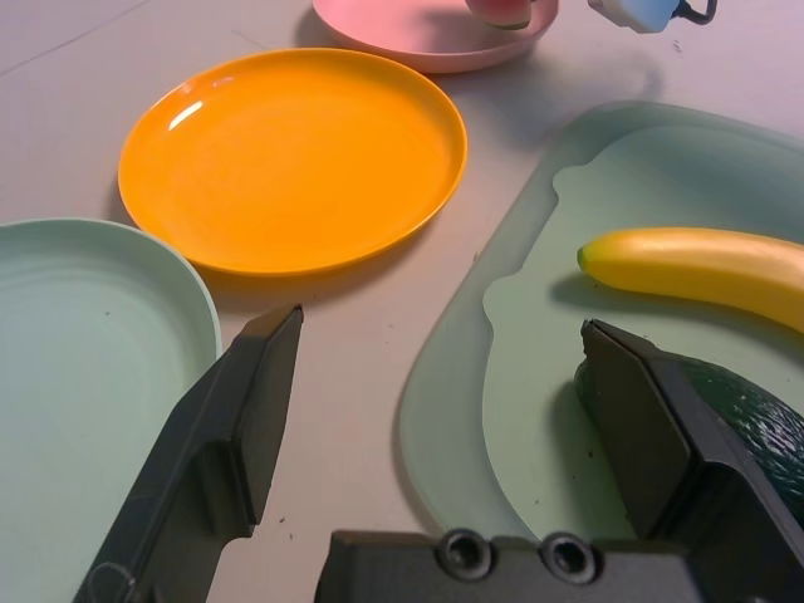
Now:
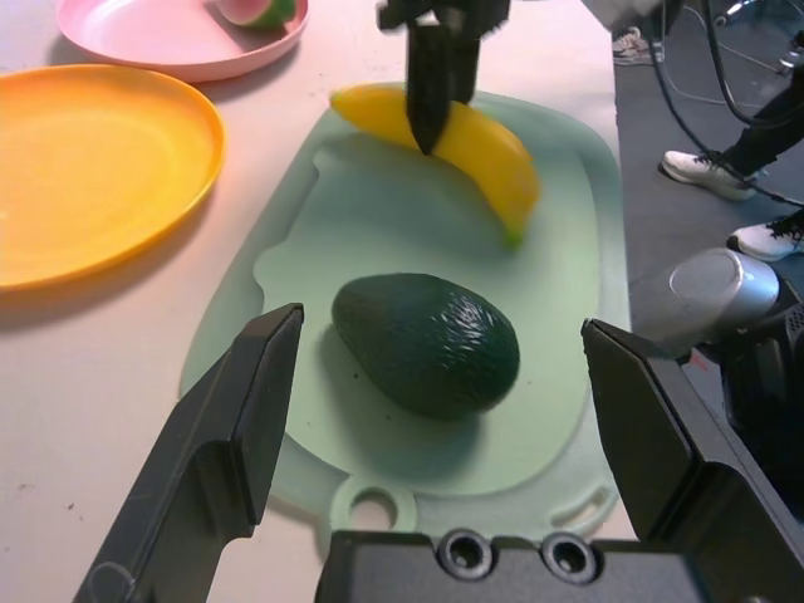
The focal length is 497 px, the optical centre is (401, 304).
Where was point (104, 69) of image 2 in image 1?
[352, 57]
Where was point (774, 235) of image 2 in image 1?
out of view
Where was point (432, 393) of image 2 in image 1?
hidden
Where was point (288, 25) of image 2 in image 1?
[532, 21]
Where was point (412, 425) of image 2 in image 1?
hidden
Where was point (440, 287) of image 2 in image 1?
[754, 399]
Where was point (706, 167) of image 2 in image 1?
out of view
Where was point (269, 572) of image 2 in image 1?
out of view
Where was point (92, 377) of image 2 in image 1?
[313, 385]
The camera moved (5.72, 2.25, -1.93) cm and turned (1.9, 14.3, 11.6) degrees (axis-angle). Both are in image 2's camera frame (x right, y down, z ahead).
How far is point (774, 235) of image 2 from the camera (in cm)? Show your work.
Same point in image 1: out of view, so can't triangulate
Depth by eye ≈ 132.0 cm
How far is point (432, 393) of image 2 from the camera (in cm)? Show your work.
Same point in image 1: hidden, so can't triangulate
Depth by eye ≈ 18.0 cm
